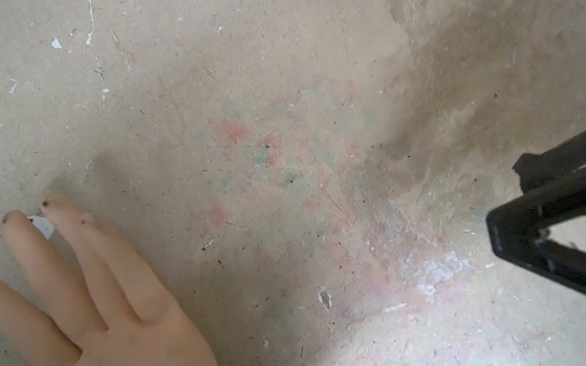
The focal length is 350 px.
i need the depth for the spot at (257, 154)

In this image, the depth of the spot at (257, 154) is roughly 20.7cm.

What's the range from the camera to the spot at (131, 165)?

The camera is separated from the spot at (131, 165) by 21.8cm.

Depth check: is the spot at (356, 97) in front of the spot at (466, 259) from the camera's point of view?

nope

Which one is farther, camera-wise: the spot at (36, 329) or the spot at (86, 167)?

Given the spot at (36, 329) and the spot at (86, 167), the farther one from the lens is the spot at (86, 167).

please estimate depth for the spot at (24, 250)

The depth of the spot at (24, 250) is 17.8cm.

